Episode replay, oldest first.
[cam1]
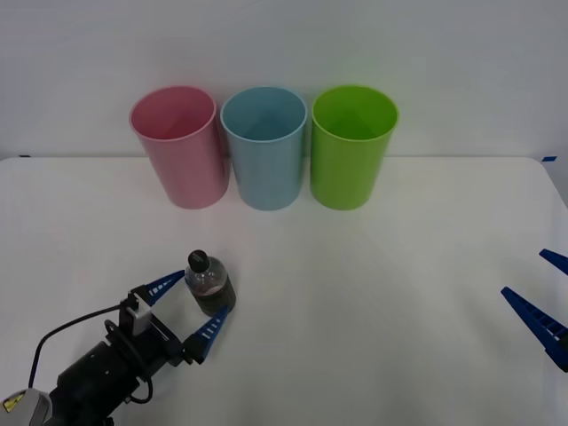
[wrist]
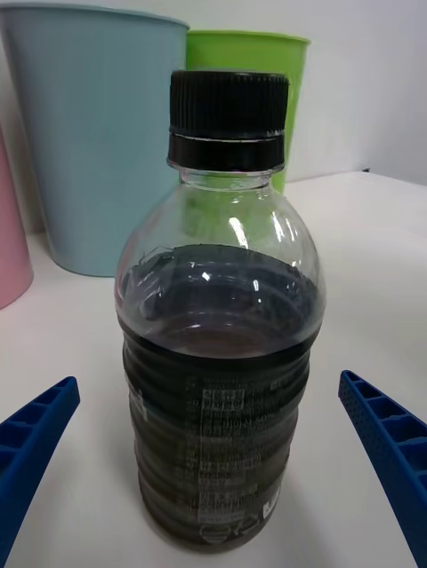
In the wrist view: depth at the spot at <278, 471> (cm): 14
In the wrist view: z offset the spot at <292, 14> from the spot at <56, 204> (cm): 18
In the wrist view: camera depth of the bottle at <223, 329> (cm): 9
